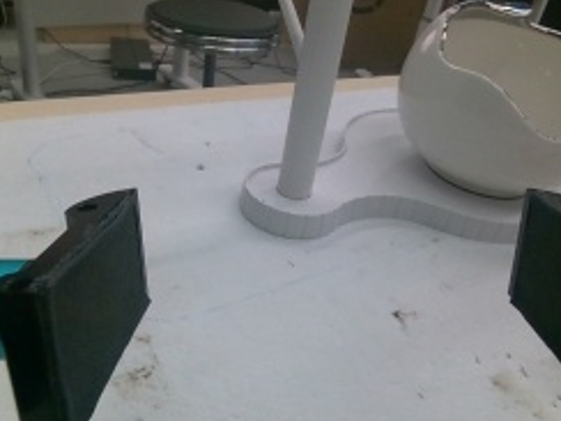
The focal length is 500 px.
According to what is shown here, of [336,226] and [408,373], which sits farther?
[336,226]

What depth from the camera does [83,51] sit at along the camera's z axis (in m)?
2.21

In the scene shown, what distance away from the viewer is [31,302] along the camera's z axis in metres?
0.07

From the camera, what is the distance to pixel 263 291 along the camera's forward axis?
235 mm

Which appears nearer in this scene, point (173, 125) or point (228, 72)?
point (173, 125)

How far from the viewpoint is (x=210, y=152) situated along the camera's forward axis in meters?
0.34

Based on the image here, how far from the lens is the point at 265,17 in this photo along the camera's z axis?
46.68 inches

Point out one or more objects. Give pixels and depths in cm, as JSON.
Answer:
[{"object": "bowl", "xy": [502, 100], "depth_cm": 26.5}]

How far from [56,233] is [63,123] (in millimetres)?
123

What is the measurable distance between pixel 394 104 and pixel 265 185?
0.828 feet

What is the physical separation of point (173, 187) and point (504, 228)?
200 mm

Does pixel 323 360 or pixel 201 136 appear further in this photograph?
pixel 201 136

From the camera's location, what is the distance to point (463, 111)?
0.28 metres

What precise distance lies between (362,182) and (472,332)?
4.40 inches

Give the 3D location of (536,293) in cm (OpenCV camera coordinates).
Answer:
(5.0, 1.6, 9.6)

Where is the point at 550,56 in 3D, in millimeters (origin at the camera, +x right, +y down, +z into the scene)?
(184, -105, 338)

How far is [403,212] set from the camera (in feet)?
1.00

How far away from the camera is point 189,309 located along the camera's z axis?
0.22m
